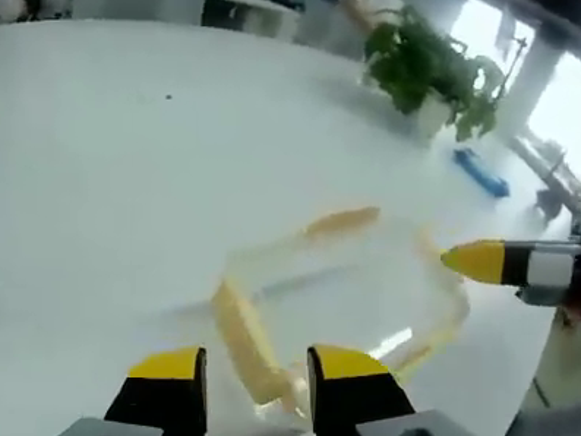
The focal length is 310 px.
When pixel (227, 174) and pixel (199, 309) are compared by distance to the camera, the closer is pixel (199, 309).
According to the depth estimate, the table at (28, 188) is 22.3 centimetres from the camera.
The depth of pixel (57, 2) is 198.7 centimetres.
